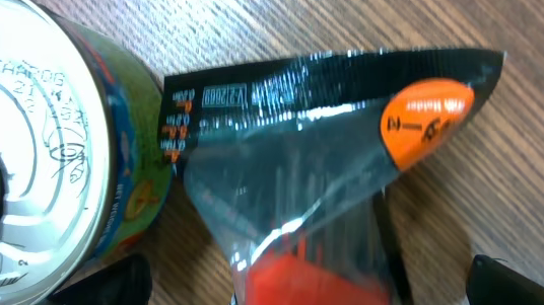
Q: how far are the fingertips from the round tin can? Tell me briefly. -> It measures 7.2 cm.
